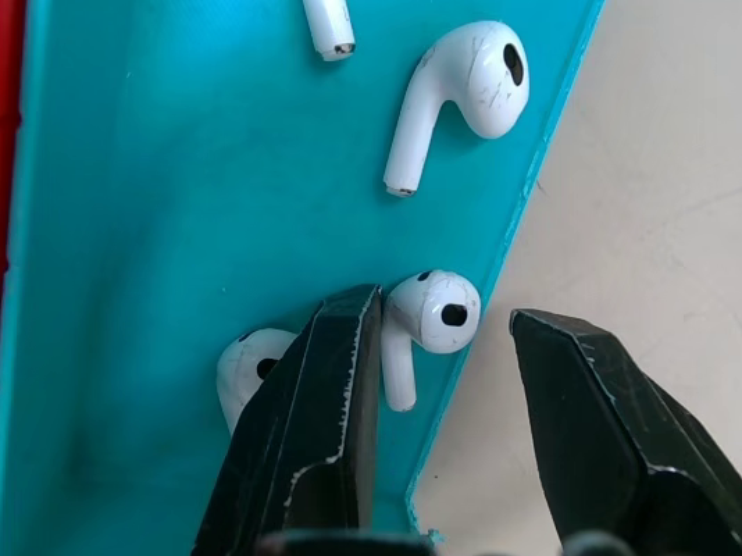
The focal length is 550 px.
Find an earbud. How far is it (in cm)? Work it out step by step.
Position in the image: (434, 309)
Edge pixels: (385, 304), (440, 353)
Apparent size = √((440 - 385)² + (353 - 304)²) = 74 px
True size ≈ 1.3 cm
Distance = focal length × true size / apparent size = 550 × 1.3 / 74 = 9.7 cm
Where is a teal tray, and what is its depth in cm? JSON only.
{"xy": [199, 195], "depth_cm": 8.8}
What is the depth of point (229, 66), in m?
0.083
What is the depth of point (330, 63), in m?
0.085
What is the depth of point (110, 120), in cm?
7.8
